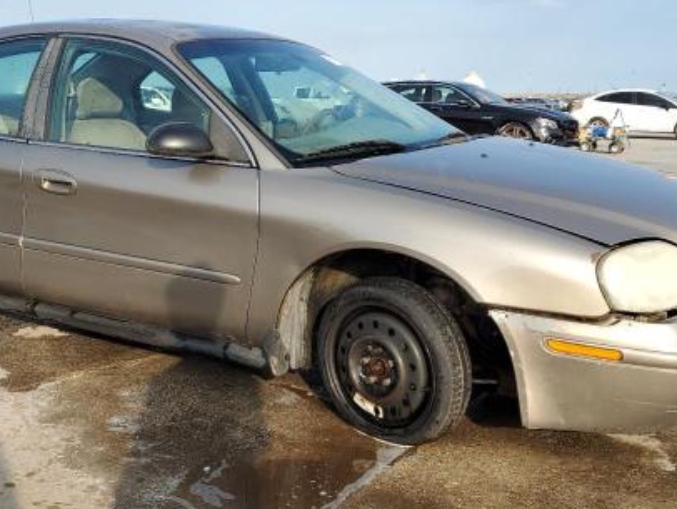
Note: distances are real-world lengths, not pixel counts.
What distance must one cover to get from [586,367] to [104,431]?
1814 mm

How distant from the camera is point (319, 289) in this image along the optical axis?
3406mm

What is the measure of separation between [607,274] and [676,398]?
0.44m

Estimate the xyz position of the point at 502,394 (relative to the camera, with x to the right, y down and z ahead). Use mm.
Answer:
(666, 569, 3610)

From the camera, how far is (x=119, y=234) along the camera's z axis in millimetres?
3607

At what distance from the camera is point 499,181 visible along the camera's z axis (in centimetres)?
325

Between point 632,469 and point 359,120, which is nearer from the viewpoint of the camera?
point 632,469

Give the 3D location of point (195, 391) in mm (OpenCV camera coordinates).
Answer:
(-621, 595, 3819)

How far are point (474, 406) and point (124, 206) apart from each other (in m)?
1.67

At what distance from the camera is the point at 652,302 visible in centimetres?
283

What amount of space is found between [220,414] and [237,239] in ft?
2.44

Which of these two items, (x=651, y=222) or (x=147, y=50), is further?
(x=147, y=50)

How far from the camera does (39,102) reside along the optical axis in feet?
12.9

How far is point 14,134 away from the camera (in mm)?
3965

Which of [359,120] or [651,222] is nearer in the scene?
[651,222]

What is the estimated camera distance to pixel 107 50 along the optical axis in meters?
3.88

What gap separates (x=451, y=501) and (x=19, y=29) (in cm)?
300

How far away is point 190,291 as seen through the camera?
11.4ft

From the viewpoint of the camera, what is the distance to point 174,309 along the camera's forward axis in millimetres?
3556

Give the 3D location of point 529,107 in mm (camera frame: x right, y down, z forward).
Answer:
(3679, -2834, 17160)

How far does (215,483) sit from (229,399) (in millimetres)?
774
